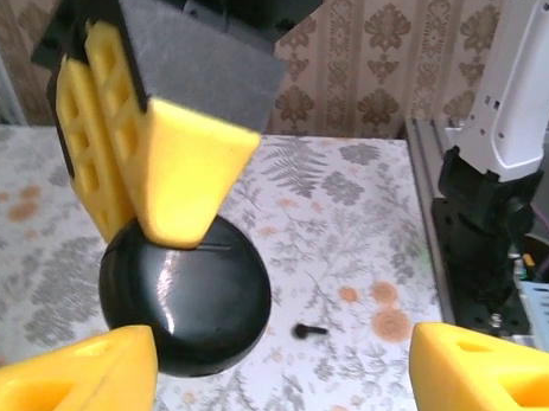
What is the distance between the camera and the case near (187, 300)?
The case near (187, 300) is at a depth of 0.117 meters.

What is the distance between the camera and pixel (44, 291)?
Pixel (44, 291) is at a depth of 0.521 meters.

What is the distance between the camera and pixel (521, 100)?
Pixel (521, 100) is at a depth of 0.362 meters.

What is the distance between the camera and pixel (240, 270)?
Pixel (240, 270) is at a depth of 0.130 meters.

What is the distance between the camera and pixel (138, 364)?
Pixel (138, 364) is at a depth of 0.083 meters.

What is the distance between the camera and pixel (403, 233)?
Pixel (403, 233) is at a depth of 0.575 meters.

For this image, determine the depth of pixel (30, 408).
Pixel (30, 408) appears at a camera distance of 0.071 meters.

